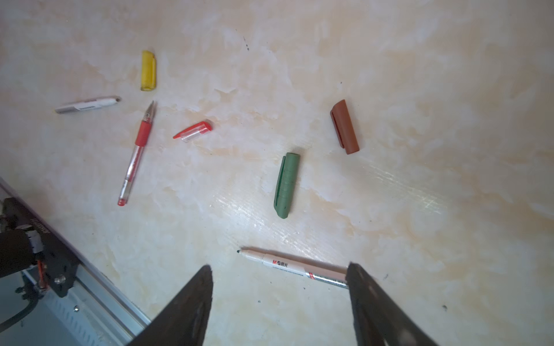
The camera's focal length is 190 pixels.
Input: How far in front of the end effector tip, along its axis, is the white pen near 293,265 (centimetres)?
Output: Estimated 6.5cm.
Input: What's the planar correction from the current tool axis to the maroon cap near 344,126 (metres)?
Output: You'd move 0.055m right and 0.043m up.
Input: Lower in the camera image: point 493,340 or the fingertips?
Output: Point 493,340 is lower in the camera image.
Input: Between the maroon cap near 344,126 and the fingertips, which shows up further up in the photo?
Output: In the photo, the maroon cap near 344,126 appears further up.
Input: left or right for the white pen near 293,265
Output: Right, that's it.
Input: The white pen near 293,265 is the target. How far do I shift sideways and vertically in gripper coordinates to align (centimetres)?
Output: Move 1.4cm right and 7.5cm down.
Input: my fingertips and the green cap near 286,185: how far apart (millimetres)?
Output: Roughly 92mm.
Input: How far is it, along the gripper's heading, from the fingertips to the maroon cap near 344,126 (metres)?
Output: It's 0.100m.
